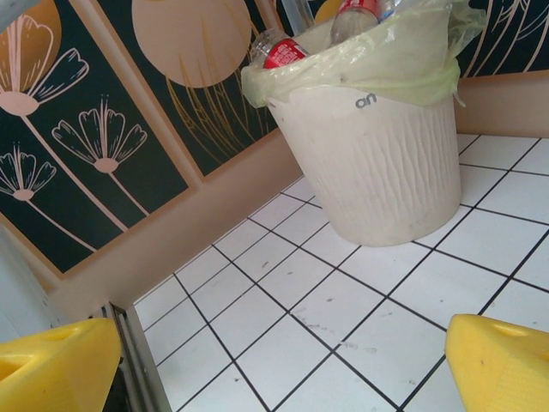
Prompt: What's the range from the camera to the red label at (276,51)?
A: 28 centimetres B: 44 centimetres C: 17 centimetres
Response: B: 44 centimetres

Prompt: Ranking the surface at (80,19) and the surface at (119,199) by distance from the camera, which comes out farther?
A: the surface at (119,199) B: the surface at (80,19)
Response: A: the surface at (119,199)

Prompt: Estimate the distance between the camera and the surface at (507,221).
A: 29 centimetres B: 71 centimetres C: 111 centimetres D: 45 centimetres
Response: D: 45 centimetres

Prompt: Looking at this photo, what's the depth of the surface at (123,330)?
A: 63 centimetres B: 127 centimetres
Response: A: 63 centimetres

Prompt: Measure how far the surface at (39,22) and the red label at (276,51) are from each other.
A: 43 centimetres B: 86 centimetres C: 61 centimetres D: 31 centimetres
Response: A: 43 centimetres

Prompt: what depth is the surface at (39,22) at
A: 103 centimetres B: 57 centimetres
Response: B: 57 centimetres

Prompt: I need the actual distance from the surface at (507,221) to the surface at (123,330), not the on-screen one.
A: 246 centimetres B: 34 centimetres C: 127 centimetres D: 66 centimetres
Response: D: 66 centimetres

